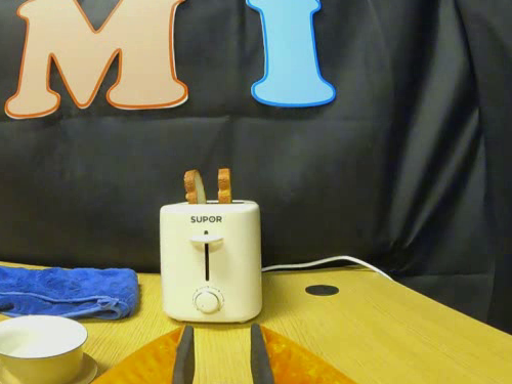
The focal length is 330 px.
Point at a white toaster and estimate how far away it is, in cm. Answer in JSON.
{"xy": [209, 229], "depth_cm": 38.7}
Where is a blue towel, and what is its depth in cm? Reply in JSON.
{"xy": [17, 291], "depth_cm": 40.1}
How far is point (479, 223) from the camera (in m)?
0.557
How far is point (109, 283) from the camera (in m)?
0.475
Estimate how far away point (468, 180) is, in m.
0.575
